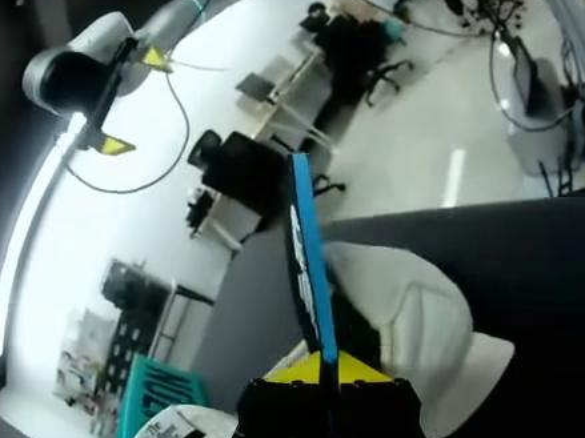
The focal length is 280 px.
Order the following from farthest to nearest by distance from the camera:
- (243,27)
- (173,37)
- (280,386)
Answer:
(243,27) > (173,37) > (280,386)

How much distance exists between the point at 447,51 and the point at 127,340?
12.874 ft

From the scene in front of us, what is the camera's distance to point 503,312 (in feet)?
0.434

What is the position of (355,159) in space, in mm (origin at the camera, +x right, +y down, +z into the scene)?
(510, -507, 2273)

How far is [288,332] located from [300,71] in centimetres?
325.0

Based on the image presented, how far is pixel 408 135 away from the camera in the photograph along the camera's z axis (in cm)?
179.1

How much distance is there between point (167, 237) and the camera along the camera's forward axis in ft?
8.876

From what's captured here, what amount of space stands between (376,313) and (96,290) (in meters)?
3.116

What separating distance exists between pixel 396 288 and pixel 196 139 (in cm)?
318.9

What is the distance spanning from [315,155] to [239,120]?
0.994 metres

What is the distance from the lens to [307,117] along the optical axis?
3424mm

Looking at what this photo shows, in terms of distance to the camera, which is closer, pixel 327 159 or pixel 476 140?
pixel 476 140

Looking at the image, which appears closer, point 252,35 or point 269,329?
point 269,329

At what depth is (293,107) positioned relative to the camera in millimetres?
3370

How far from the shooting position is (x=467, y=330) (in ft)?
0.403

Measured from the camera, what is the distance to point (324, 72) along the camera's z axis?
3557 millimetres

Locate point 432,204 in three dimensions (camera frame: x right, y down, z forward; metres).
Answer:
(0.683, -0.084, 1.265)

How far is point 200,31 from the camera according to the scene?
302.1cm

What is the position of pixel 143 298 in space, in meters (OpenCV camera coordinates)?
(-1.352, 0.662, 2.187)

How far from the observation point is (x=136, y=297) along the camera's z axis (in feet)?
7.088

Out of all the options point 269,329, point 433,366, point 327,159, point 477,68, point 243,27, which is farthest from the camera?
point 243,27

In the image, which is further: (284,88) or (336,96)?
(336,96)

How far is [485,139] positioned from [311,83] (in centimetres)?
283.2
